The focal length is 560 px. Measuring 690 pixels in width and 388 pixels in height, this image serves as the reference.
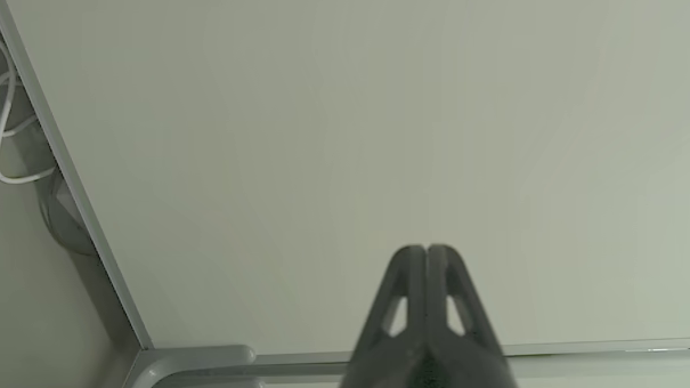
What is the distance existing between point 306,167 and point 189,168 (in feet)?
0.502

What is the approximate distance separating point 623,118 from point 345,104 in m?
0.350

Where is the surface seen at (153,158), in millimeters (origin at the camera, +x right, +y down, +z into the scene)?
(-245, -46, 779)

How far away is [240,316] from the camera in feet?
2.994

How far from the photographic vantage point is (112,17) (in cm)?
68.8

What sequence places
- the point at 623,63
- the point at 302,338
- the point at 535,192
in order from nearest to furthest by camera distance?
the point at 623,63 → the point at 535,192 → the point at 302,338

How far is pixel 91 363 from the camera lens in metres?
0.940

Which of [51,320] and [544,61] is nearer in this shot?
[544,61]

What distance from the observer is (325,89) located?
2.294ft

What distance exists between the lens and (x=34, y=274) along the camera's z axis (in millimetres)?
832

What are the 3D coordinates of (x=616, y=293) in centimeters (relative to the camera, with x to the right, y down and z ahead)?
(41.7, 15.4, 80.1)

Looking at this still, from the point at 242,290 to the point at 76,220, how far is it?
0.261 metres

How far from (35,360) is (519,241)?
2.257 ft

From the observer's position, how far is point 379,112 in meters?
0.704

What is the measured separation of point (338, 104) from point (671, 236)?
0.505 meters

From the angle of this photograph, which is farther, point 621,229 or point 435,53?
point 621,229

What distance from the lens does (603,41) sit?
61.9 centimetres

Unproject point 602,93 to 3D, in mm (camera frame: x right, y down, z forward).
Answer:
(315, -126, 650)

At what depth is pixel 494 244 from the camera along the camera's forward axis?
30.84 inches

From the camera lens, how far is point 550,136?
2.261 feet

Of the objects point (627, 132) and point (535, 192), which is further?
point (535, 192)

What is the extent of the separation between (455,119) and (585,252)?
0.288 metres

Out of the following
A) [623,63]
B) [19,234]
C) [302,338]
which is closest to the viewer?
[623,63]
